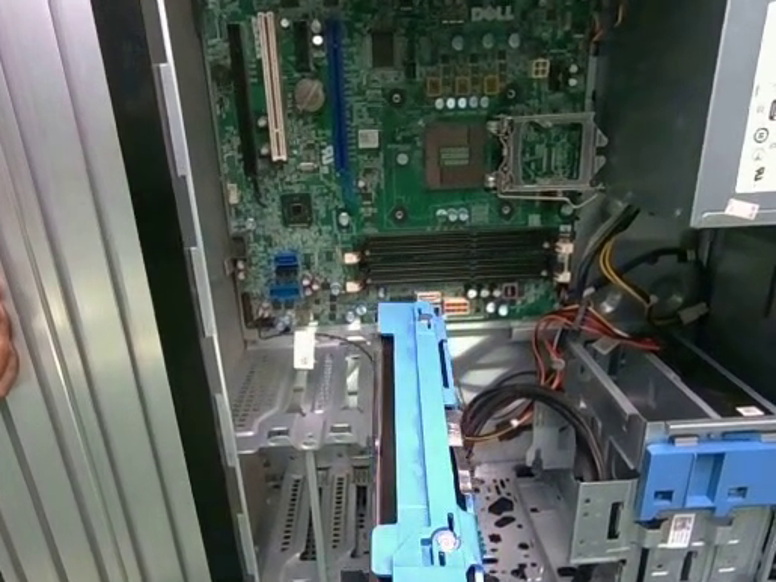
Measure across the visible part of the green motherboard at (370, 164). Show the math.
Real size ≈ 24.6 cm
Endpoints: (220, 164), (589, 164)
Size in pixels = 589 - 220 = 369 px
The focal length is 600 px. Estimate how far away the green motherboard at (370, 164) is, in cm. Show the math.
Distance = focal length × real size / size in pixels = 600 × 24.6 / 369 = 40.0 cm
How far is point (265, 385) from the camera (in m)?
0.407
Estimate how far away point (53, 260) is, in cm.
45.0
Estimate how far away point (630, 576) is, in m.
0.374
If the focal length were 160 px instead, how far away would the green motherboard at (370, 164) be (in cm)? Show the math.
Distance = focal length × real size / size in pixels = 160 × 24.6 / 369 = 10.7 cm
